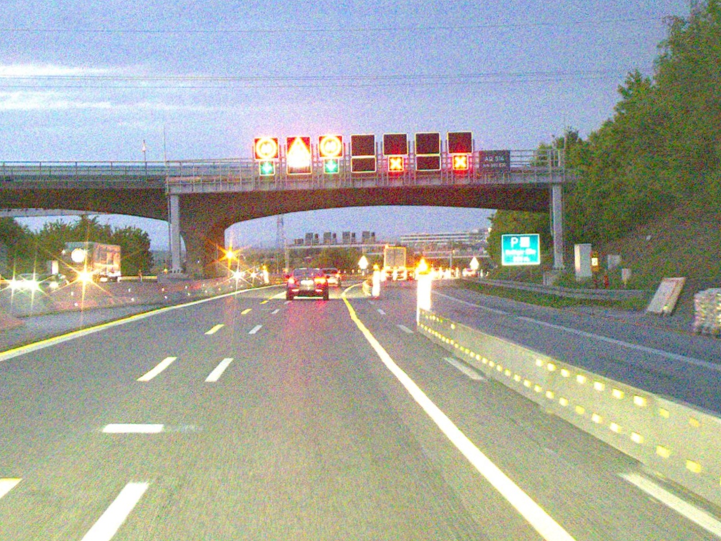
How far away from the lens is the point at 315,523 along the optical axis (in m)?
11.7

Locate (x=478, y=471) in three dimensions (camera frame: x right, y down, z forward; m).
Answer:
(0.87, 1.47, 14.65)

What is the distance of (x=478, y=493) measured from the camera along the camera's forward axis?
13290mm

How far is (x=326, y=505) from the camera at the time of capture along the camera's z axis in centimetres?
1264

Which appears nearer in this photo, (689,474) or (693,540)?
(693,540)

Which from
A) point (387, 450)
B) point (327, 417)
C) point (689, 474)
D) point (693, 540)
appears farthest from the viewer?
point (327, 417)

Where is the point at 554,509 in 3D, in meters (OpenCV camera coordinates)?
(1.21, 1.48, 12.41)

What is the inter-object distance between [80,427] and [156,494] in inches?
218

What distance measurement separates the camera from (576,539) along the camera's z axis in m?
11.1

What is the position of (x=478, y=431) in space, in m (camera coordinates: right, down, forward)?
(1.07, 1.45, 18.12)

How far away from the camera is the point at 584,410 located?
61.5 feet

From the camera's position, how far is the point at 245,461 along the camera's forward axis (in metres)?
15.3

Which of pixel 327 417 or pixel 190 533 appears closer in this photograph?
pixel 190 533

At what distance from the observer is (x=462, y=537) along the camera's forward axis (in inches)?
438

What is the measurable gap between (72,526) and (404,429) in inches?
290

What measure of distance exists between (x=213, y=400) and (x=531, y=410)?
366 centimetres

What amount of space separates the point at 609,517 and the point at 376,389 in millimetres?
12172

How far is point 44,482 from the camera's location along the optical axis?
13731 millimetres

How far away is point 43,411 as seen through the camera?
20.1 m

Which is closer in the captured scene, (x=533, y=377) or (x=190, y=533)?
(x=190, y=533)

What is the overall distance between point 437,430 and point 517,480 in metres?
4.15

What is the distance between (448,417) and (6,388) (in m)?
6.95

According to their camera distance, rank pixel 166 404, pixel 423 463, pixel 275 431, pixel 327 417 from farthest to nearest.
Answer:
pixel 166 404 > pixel 327 417 > pixel 275 431 > pixel 423 463
